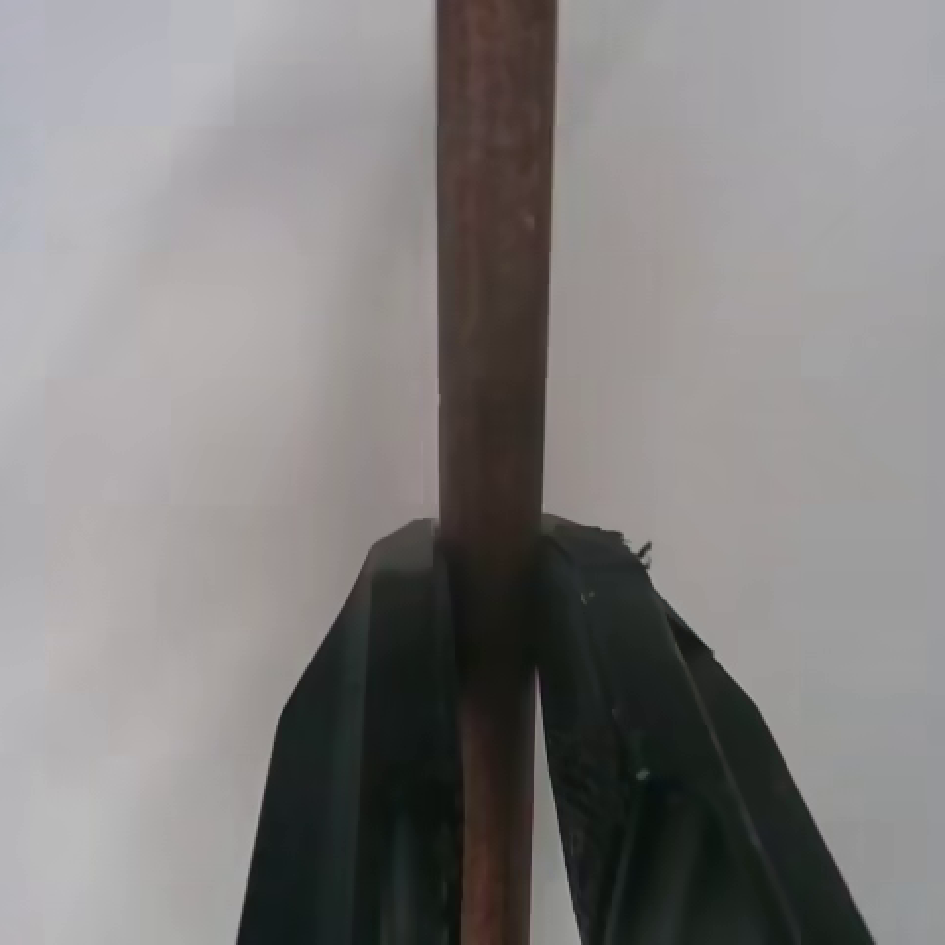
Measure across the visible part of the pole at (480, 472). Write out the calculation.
True size: about 1.1 cm
Opposite edges: (440, 472), (542, 472)
Size in pixels = 542 - 440 = 102 px
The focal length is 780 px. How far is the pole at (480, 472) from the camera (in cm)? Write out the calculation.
Distance from the camera = focal length * true size / size in pixels = 780 * 1.1 / 102 = 8.4 cm
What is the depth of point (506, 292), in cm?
7.9
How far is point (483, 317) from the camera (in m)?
0.080
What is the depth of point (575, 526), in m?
0.088
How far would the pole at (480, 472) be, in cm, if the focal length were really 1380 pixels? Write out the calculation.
Distance from the camera = focal length * true size / size in pixels = 1380 * 1.1 / 102 = 14.9 cm
